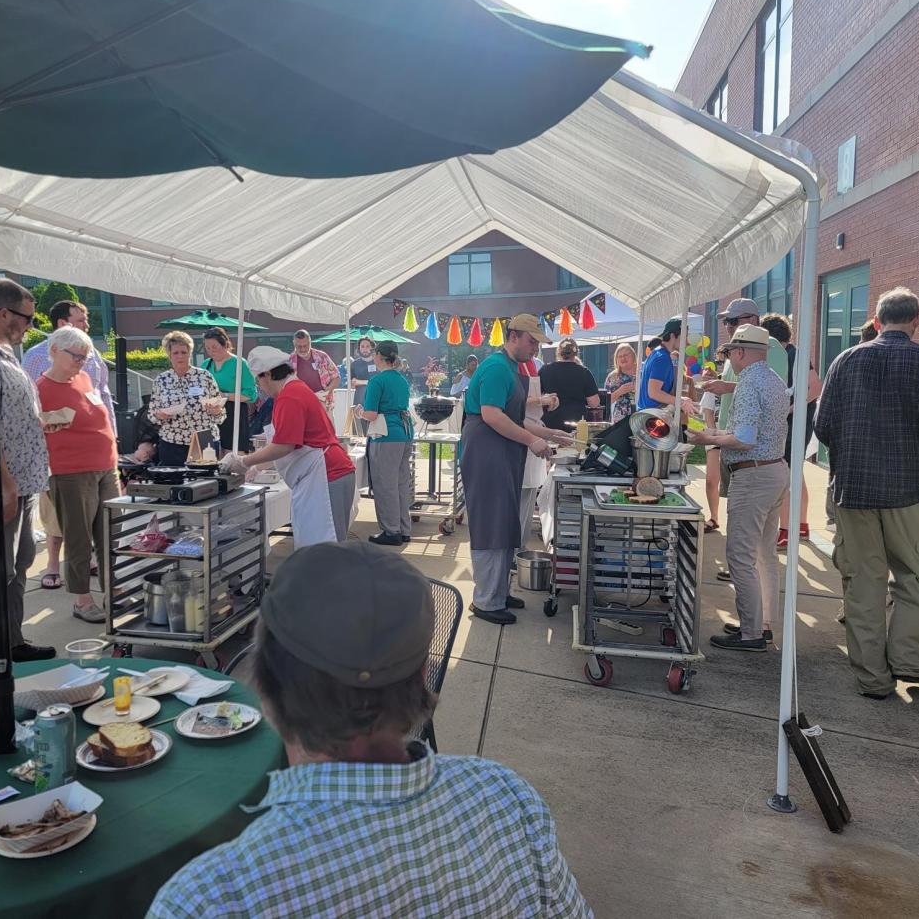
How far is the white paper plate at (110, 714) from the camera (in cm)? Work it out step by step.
Edge pixels: (82, 713), (161, 707)
Actual size ≈ 23.3 cm
Size in pixels = sqrt((161 - 82)^2 + (713 - 707)^2) = 79 px
Focal length ≈ 750 px
Distance from the camera = focal length * actual size / size in pixels = 750 * 23.3 / 79 = 221.2 cm
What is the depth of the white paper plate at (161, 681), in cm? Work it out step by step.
Edge pixels: (132, 686), (190, 675)
Actual size ≈ 19.3 cm
Size in pixels = sqrt((190 - 132)^2 + (686 - 675)^2) = 59 px
Distance from the camera = focal length * actual size / size in pixels = 750 * 19.3 / 59 = 245.3 cm
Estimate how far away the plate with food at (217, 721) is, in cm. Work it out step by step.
Edge pixels: (174, 728), (261, 714)
Actual size ≈ 25.5 cm
Size in pixels = sqrt((261 - 174)^2 + (728 - 714)^2) = 88 px
Distance from the camera = focal length * actual size / size in pixels = 750 * 25.5 / 88 = 217.3 cm
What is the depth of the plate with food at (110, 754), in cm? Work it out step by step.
Edge pixels: (75, 751), (172, 747)
Actual size ≈ 25.3 cm
Size in pixels = sqrt((172 - 75)^2 + (751 - 747)^2) = 97 px
Distance from the camera = focal length * actual size / size in pixels = 750 * 25.3 / 97 = 195.6 cm
